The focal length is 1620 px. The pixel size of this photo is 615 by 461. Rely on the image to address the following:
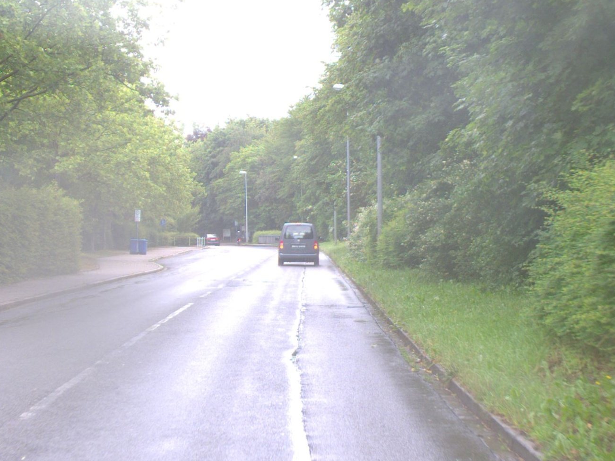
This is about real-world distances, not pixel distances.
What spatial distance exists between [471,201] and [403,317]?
7.32 ft

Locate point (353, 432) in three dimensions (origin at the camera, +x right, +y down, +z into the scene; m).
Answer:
(0.34, 1.46, 11.76)

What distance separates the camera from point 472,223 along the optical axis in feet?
94.6

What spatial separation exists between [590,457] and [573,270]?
19.6 ft

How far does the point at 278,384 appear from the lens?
15065 millimetres

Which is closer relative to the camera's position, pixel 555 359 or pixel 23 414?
pixel 23 414

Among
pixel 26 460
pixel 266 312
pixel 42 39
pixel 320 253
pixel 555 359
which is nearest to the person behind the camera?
pixel 26 460

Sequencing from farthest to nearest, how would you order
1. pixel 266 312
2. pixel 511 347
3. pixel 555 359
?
pixel 266 312 → pixel 511 347 → pixel 555 359

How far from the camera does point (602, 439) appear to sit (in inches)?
394

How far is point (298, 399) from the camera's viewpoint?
14136 millimetres

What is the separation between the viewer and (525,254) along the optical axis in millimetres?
25278

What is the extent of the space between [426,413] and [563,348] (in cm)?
287

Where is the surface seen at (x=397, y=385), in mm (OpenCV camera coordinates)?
(853, 1457, 15378)

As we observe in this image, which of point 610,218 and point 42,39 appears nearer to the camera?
point 610,218

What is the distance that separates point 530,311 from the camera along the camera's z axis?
19624 mm

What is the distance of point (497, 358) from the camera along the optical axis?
14.7 m

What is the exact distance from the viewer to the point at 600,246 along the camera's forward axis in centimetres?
1311

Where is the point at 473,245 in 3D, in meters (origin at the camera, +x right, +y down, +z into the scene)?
(3.14, 0.29, 30.72)

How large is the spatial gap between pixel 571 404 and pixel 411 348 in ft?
27.3

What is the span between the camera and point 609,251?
40.9 ft

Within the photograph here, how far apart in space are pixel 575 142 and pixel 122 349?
5.91 meters

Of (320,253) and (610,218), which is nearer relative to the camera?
(610,218)

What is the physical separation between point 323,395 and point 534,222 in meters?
11.4
